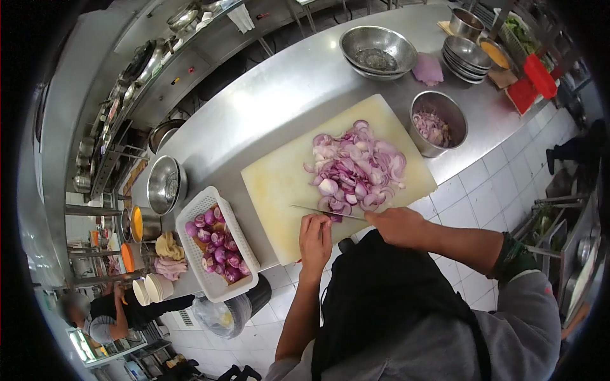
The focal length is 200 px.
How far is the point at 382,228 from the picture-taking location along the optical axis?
0.385 m

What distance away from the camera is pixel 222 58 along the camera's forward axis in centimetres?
125.4

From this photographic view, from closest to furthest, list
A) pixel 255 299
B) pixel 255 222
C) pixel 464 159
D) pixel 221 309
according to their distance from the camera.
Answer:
pixel 464 159, pixel 255 222, pixel 221 309, pixel 255 299

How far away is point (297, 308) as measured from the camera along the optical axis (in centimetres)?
38.0

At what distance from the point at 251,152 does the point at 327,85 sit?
0.332m

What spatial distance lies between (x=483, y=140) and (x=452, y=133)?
147 millimetres

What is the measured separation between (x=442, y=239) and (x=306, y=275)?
291 mm

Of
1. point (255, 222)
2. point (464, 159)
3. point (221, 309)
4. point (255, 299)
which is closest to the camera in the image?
point (464, 159)

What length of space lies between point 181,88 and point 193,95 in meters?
0.489

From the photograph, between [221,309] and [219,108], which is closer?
[219,108]

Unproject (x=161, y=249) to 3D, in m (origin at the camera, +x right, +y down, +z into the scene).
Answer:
(-0.681, 0.249, 0.626)

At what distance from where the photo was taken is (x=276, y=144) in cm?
58.7

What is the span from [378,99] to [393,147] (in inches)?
5.91

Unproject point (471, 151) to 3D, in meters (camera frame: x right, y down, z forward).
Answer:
(0.469, -0.125, 0.448)

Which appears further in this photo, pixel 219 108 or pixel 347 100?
pixel 219 108

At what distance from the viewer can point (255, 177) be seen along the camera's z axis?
0.539 metres

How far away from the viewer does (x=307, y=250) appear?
0.419m

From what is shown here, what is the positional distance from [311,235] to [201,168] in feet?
1.707

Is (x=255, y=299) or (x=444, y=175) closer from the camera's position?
(x=444, y=175)

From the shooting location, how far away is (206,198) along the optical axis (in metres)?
0.543

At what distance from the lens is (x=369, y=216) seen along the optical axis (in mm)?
407

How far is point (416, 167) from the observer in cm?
44.7

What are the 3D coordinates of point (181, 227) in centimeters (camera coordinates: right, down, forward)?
(-47.2, 12.1, 55.5)
